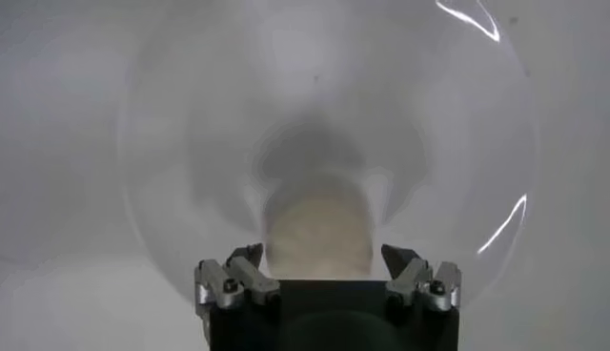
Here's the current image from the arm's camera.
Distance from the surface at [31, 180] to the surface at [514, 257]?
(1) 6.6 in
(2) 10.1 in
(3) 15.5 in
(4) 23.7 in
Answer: 3
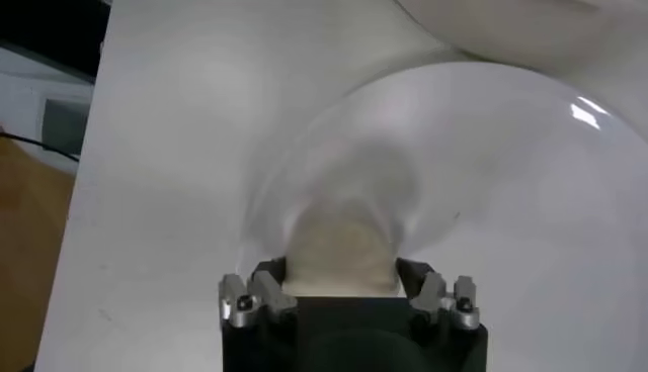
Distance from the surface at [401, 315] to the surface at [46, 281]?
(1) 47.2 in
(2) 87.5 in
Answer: 1
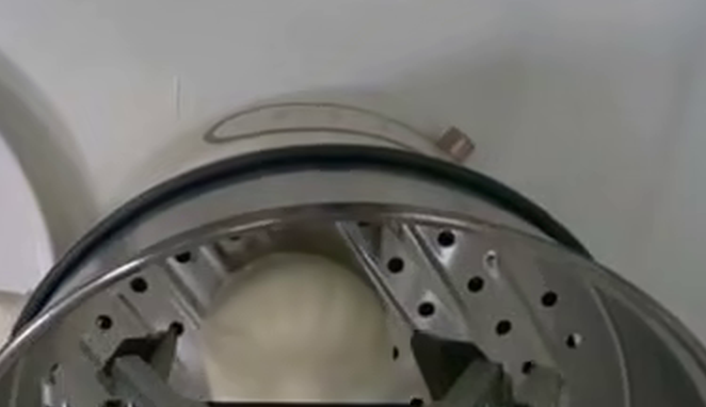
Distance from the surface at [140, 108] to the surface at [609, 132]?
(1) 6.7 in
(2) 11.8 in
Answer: 2
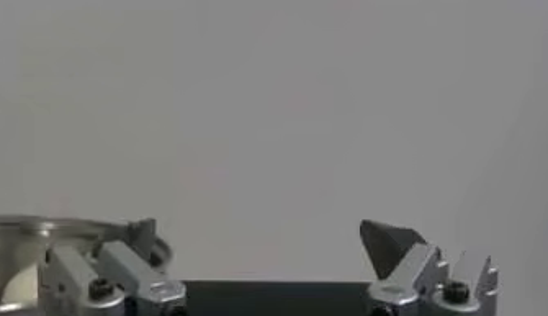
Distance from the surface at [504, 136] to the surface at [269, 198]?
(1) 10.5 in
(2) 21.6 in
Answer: 1
